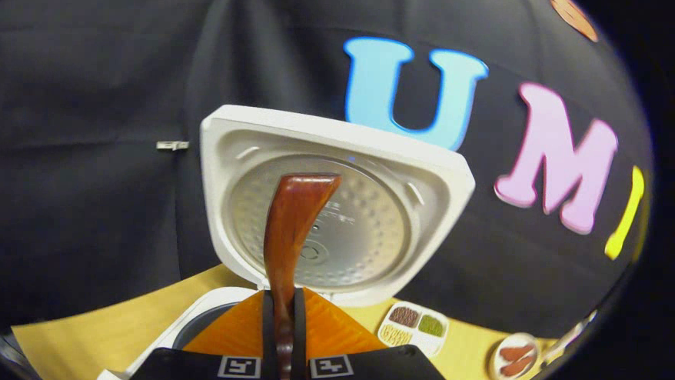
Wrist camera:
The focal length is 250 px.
Question: Which has the larger distance to the camera, the handle near column 294, row 229 or the lid near column 374, row 205?
Answer: the lid

Question: Distance from the lid near column 374, row 205 to the handle near column 294, row 229?
Answer: approx. 0.118 meters

Question: What's the distance from my viewpoint to the surface at column 279, row 254?
Answer: approx. 0.108 meters

